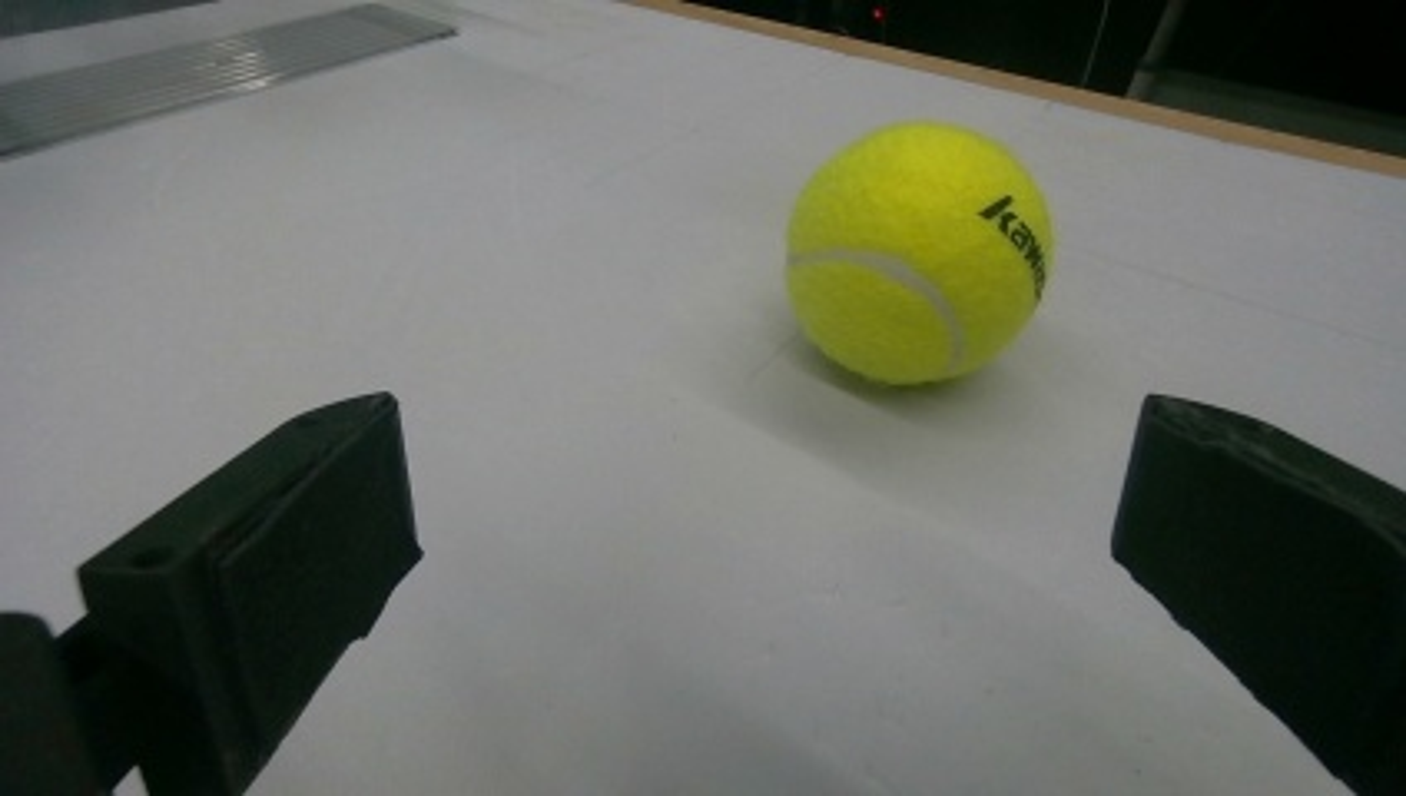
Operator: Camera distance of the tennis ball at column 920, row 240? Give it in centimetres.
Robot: The depth is 15.6 cm.
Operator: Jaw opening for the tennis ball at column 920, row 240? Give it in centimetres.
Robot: About 6.0 cm.
